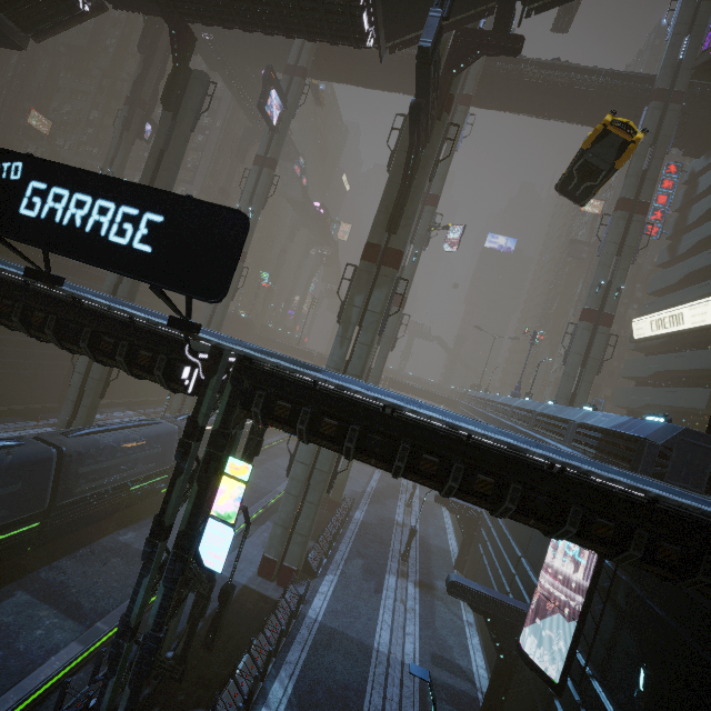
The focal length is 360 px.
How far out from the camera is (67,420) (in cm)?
2239

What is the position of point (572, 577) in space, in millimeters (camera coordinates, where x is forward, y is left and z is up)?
(13586, -8300, -8470)

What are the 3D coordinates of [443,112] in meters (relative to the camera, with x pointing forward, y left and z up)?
(19.39, -4.82, 13.24)

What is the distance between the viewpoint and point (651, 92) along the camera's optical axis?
28.1 meters

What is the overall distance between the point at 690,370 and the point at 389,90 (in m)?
38.4

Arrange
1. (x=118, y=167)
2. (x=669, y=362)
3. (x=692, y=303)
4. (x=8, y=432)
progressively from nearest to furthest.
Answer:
(x=8, y=432)
(x=692, y=303)
(x=669, y=362)
(x=118, y=167)

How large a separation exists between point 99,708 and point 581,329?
32.4 m

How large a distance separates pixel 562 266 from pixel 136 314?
76645 millimetres

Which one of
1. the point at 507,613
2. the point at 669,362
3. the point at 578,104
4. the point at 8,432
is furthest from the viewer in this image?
the point at 578,104

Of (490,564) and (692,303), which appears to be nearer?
(490,564)

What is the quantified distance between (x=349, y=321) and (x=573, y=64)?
31699 mm

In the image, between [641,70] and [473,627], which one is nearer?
[473,627]

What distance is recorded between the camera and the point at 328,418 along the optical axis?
364 inches

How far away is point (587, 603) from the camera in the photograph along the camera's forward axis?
1130cm

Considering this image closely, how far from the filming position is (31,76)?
210 feet

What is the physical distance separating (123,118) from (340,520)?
43032mm

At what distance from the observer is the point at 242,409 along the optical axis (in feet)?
32.5

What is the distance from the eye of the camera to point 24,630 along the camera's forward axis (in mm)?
13703

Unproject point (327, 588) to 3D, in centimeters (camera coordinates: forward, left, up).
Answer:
(2019, 161, -1322)

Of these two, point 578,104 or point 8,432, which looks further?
point 578,104

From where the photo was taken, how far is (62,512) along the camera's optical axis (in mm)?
16891

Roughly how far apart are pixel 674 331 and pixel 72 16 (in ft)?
159

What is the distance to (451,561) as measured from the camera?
28266 mm
